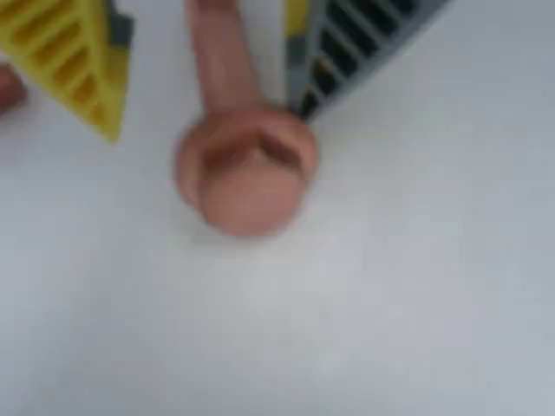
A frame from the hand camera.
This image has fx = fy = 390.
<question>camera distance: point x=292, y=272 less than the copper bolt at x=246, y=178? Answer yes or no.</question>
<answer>No</answer>
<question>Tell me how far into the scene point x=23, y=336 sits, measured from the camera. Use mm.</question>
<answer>134mm from the camera.</answer>
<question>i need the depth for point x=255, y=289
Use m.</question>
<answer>0.18m from the camera.</answer>
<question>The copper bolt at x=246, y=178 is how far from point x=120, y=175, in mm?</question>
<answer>That's roughly 57mm.</answer>
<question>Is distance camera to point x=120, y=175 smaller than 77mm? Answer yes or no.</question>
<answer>No</answer>
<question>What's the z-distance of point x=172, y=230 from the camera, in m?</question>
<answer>I'd estimate 0.15m.</answer>
